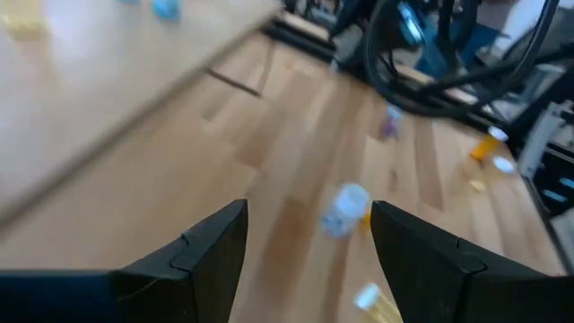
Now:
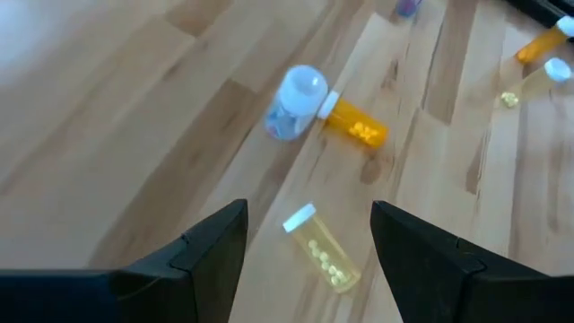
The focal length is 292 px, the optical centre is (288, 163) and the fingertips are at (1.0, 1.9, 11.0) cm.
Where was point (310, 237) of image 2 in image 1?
[377, 310]
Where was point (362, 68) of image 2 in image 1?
[372, 178]
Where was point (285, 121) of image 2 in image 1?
[335, 223]
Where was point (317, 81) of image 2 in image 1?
[362, 191]
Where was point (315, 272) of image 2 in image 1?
out of view
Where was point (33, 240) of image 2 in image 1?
out of view
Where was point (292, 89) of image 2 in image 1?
[348, 200]
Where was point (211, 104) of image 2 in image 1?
[279, 217]
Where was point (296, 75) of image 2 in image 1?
[348, 191]
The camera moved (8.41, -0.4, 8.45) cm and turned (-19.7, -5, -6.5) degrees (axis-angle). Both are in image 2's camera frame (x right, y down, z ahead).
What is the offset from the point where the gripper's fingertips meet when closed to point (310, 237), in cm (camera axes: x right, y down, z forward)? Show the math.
In image 1: (377, 310)
Lens distortion: small
With the camera's turn undone = (377, 310) rotated by (19.7, 5, 6.5) degrees = (384, 211)
Parallax in x = 384 - 310 = 74 px
Pixels from centre = 384 - 288 = 96 px
Depth = (focal length * move right - pixels from centre * move ahead) / parallax = (292 * 8.41 - 96 * 8.45) / 74 = (2455.72 - 811.2) / 74 = 1644.52 / 74 = 22.2 cm
Right of the camera = (x - centre x) * depth / focal length = (310 - 288) * 22.2 / 292 = 1.7 cm
Down from the camera = (y - centre y) * depth / focal length = (237 - 163) * 22.2 / 292 = 5.6 cm
From the fingertips = (right, down, depth) - fingertips = (1.7, 5.6, 22.2) - (1.0, 1.9, 11.0) = (0.7, 3.7, 11.2) cm
Between the fingers? no
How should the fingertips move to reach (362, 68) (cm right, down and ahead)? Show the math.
In image 1: (372, 178)
Lens distortion: small
With the camera's turn undone = (372, 178) rotated by (19.7, 5, 6.5) degrees = (408, 86)
Parallax in x = 408 - 362 = 46 px
Pixels from centre = 408 - 288 = 120 px
Depth = (focal length * move right - pixels from centre * move ahead) / parallax = (292 * 8.41 - 120 * 8.45) / 46 = (2455.72 - 1014) / 46 = 1441.72 / 46 = 31.3 cm
Right of the camera = (x - centre x) * depth / focal length = (362 - 288) * 31.3 / 292 = 7.9 cm
Down from the camera = (y - centre y) * depth / focal length = (68 - 163) * 31.3 / 292 = -10.2 cm
From the fingertips = (right, down, depth) - fingertips = (7.9, -10.2, 31.3) - (1.0, 1.9, 11.0) = (6.9, -12.1, 20.3) cm
Between the fingers? no
